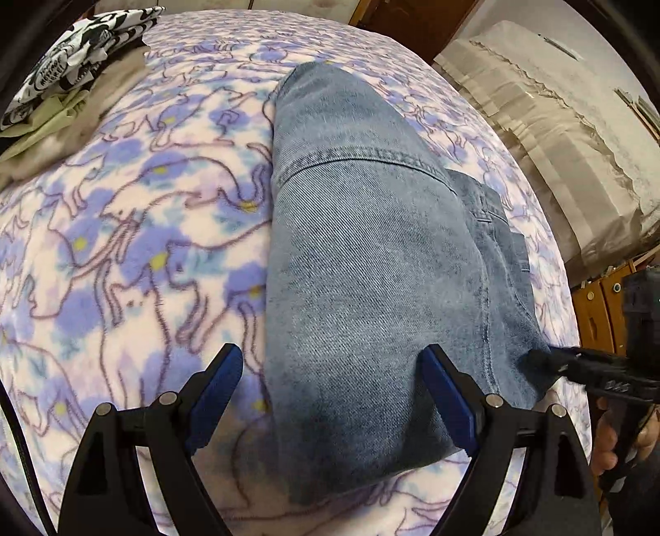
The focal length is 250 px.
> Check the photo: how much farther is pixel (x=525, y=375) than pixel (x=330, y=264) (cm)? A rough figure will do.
4 centimetres
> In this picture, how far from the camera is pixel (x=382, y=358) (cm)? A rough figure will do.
11 centimetres
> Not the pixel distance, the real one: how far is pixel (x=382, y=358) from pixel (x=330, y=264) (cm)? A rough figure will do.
5 centimetres
